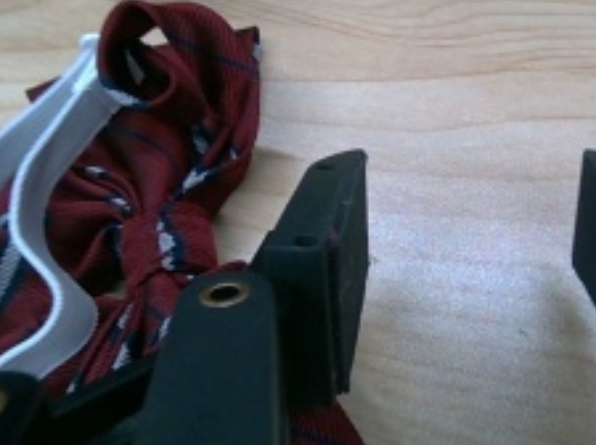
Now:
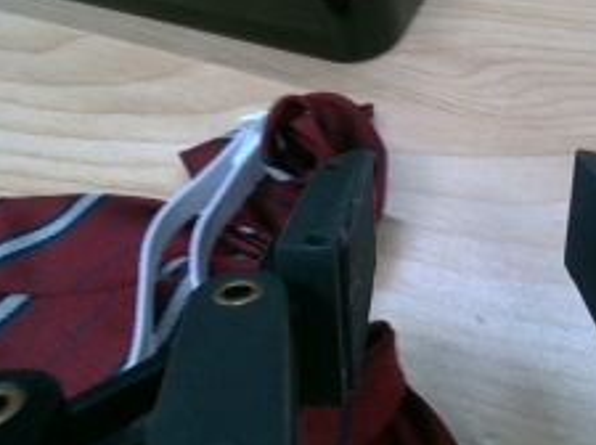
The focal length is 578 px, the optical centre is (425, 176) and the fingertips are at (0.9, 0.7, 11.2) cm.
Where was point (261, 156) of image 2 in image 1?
[100, 77]
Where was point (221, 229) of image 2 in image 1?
[62, 170]
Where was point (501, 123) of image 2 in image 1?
[406, 44]
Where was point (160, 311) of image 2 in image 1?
out of view
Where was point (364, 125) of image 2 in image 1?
[237, 45]
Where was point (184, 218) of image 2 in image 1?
[14, 159]
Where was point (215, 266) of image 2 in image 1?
[53, 212]
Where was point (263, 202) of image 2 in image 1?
[117, 137]
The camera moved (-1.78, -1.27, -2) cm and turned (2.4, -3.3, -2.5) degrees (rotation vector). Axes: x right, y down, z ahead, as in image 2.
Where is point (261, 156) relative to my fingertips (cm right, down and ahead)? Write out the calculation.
Same point in image 1: (100, 77)
Lens distortion: small
Corrected for the turn = (100, 77) rotated by (-2.4, 3.3, 2.5) degrees = (148, 91)
Parallax in x = 148 - 261 = -113 px
Pixels from centre = 148 - 425 = -277 px
Depth = (focal length * move right - pixels from centre * move ahead) / parallax = (578 * (-1.78) - (-277) * (-2)) / (-113) = (-1028.84 - 554) / (-113) = -1582.84 / (-113) = 14.0 cm
Right of the camera = (x - centre x) * depth / focal length = (261 - 425) * 14.0 / 578 = -4.0 cm
Down from the camera = (y - centre y) * depth / focal length = (156 - 176) * 14.0 / 578 = -0.5 cm
Offset = (right, down, depth) - fingertips = (-4.0, -0.5, 14.0) - (0.9, 0.7, 11.2) = (-4.9, -1.2, 2.8) cm
Would the fingertips close on that exact spot? no
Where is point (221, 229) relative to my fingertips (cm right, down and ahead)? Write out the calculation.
Same point in image 1: (62, 170)
Lens distortion: small
Corrected for the turn = (62, 170) rotated by (-2.4, 3.3, 2.5) degrees = (107, 179)
Parallax in x = 107 - 221 = -114 px
Pixels from centre = 107 - 425 = -318 px
Depth = (focal length * move right - pixels from centre * move ahead) / parallax = (578 * (-1.78) - (-318) * (-2)) / (-114) = (-1028.84 - 636) / (-114) = -1664.84 / (-114) = 14.6 cm
Right of the camera = (x - centre x) * depth / focal length = (221 - 425) * 14.6 / 578 = -5.2 cm
Down from the camera = (y - centre y) * depth / focal length = (229 - 176) * 14.6 / 578 = 1.3 cm
Offset = (right, down, depth) - fingertips = (-5.2, 1.3, 14.6) - (0.9, 0.7, 11.2) = (-6.1, 0.6, 3.4) cm
Would the fingertips close on that exact spot? no
